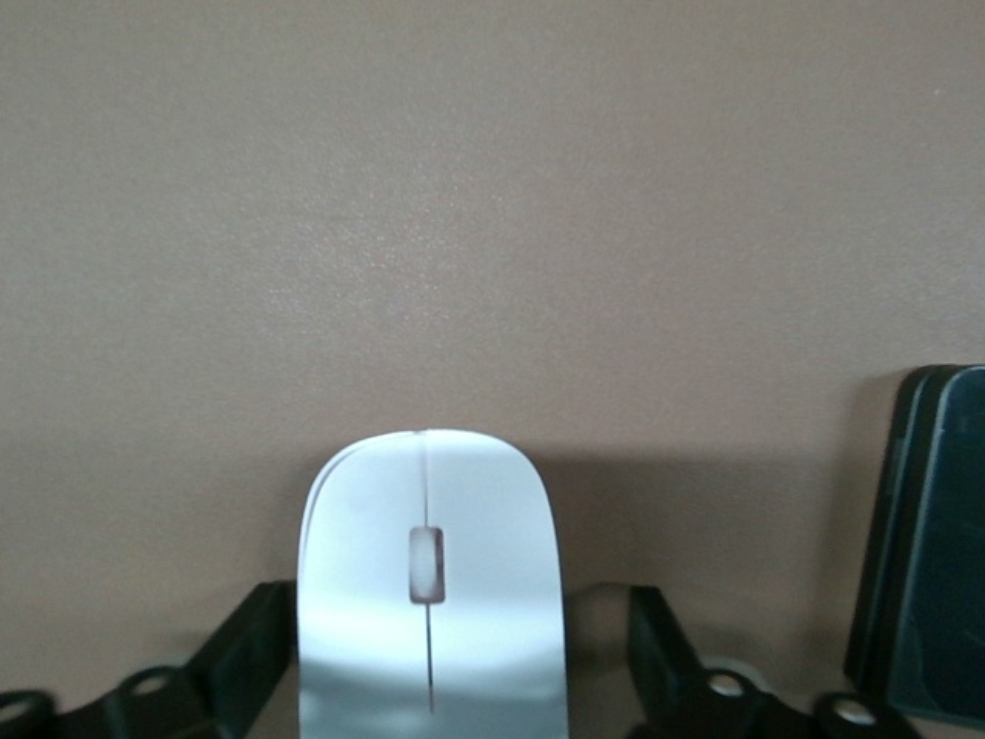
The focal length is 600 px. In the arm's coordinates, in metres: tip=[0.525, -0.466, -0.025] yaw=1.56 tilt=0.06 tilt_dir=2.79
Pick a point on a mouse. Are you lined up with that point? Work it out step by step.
Mouse: at (433, 611)
Where the gripper would land: (459, 601)
Error right in the image ≈ -0.004 m
Error up in the image ≈ 0.013 m
Image right, in the arm's axes = (cos(yaw), sin(yaw)) = (cos(1.56), sin(1.56)) = (0.011, 1.000)
Image up, in the arm's axes = (-sin(yaw), cos(yaw)) = (-1.000, 0.011)
Move = error right × image right + error up × image up = -0.004 × (0.011, 1.000) + 0.013 × (-1.000, 0.011) = (-0.013, -0.004) m
Goal = tip + move = (0.525, -0.466) + (-0.013, -0.004) = (0.512, -0.470) m
Distance to move = √((-0.013)² + (-0.004)²) = 0.014 m
Lined up (within 0.02 m)? 0.014 < 0.02, so yes
